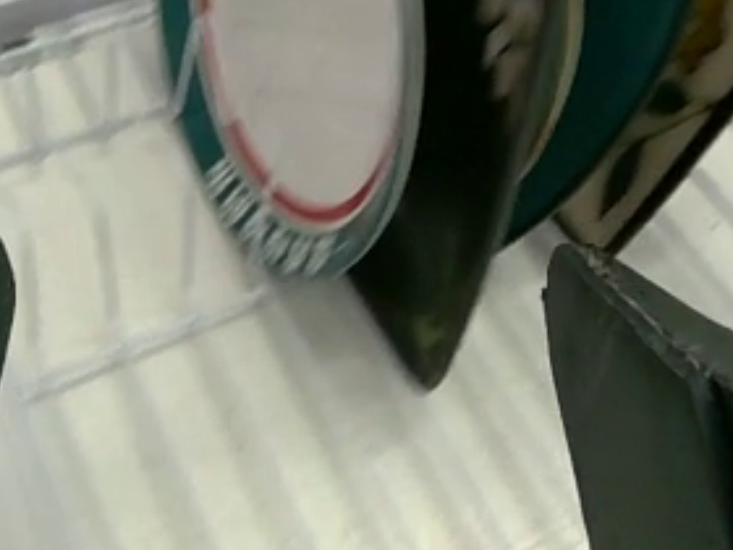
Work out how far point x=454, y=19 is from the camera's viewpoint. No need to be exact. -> Approx. 298 millimeters.
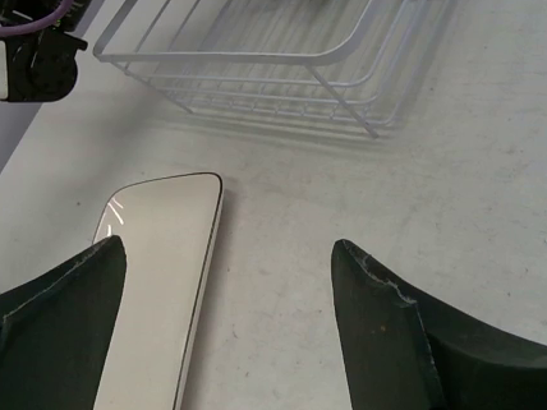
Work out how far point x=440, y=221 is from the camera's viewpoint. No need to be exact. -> Approx. 345 millimeters.
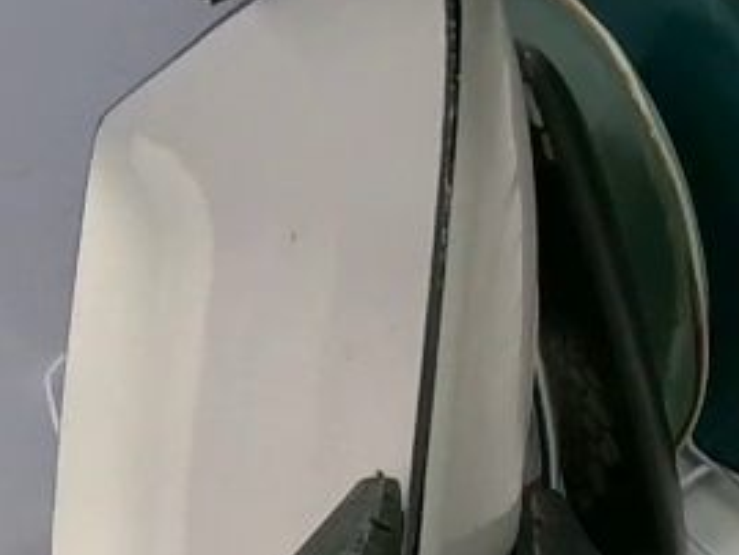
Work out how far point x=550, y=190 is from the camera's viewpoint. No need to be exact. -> Approx. 282 millimeters.
